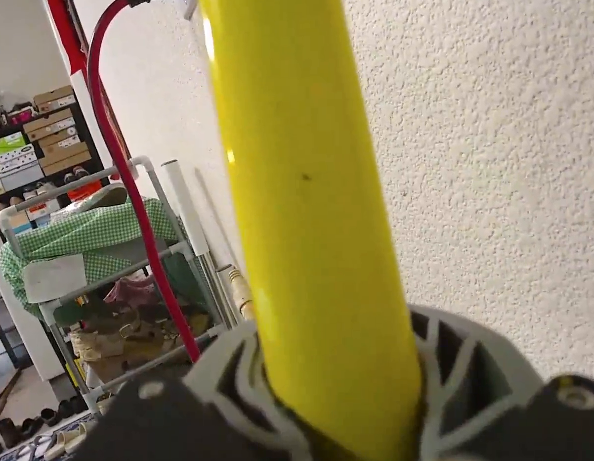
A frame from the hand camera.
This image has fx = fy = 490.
- Quick one: depth of point (390, 407) in centimeters?
- ~7.9 cm
- Please determine how far apart point (354, 454) and point (374, 449) are. Measure in centimeters.
- ~0.3 cm
- Point (575, 94) and point (51, 173): which one is nearer to the camera?
- point (575, 94)
